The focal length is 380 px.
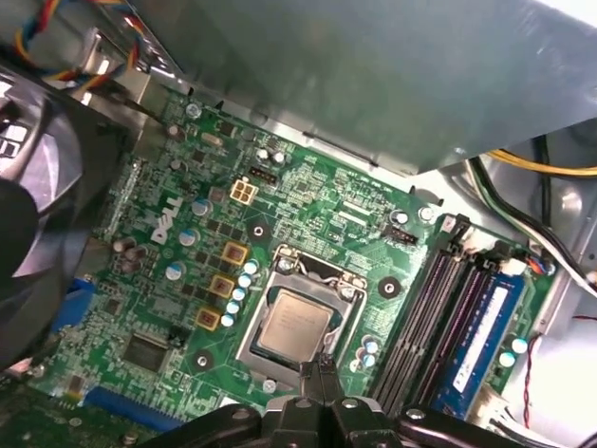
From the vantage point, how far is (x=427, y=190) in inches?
8.23

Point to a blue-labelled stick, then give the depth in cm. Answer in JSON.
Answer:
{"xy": [481, 333], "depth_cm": 18.2}

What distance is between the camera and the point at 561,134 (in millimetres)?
211

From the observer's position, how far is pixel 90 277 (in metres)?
0.194

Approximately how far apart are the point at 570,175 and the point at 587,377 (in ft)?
0.428

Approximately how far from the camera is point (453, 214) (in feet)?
0.649

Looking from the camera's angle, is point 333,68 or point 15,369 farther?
point 15,369

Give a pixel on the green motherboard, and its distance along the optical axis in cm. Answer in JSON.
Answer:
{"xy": [307, 201], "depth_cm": 19.9}

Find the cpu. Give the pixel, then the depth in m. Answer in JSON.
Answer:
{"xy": [294, 326], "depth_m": 0.193}

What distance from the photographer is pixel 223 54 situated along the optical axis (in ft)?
0.461

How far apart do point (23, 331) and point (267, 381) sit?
11.3cm

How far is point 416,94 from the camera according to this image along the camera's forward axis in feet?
0.345

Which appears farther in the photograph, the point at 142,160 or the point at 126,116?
the point at 142,160

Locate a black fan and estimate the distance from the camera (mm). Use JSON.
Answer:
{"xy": [30, 215], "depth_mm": 109}

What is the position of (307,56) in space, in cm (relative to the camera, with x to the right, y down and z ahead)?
(0.3, -5.0, 11.2)

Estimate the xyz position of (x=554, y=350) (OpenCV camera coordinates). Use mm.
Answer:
(147, 73, 213)

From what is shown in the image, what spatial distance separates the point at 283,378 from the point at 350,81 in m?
0.150

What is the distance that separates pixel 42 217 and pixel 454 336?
0.194 meters

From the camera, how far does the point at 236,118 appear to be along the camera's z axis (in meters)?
0.198

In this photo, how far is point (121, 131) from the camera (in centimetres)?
13.6

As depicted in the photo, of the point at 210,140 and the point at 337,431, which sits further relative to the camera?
the point at 210,140
